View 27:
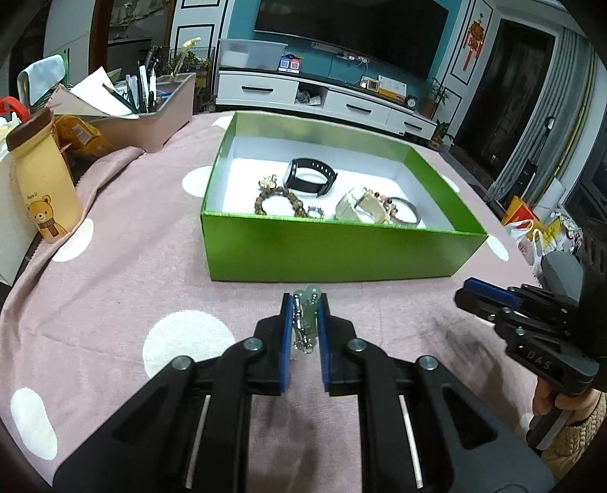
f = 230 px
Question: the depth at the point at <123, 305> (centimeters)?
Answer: Approx. 14.1 cm

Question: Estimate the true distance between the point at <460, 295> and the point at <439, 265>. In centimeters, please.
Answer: Approx. 6.8 cm

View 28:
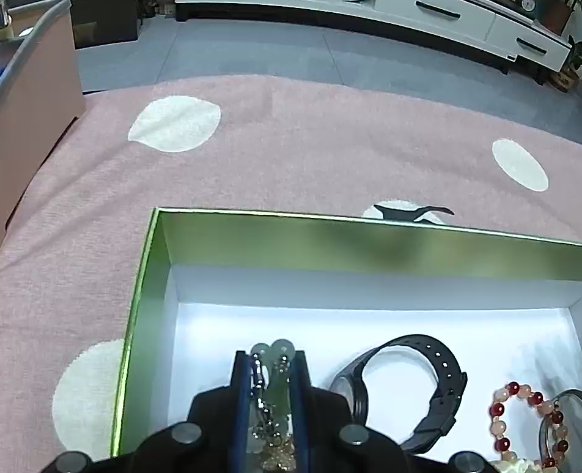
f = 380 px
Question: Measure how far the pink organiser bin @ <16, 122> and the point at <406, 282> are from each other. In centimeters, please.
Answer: Approx. 24.6 cm

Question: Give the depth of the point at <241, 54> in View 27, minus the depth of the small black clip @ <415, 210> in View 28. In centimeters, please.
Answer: 96.6 cm

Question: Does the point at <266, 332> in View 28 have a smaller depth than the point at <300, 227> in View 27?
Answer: No

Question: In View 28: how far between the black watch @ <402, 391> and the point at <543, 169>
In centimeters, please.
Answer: Approx. 30.3 cm

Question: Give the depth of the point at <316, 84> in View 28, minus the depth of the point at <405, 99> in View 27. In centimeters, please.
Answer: -151.8 cm

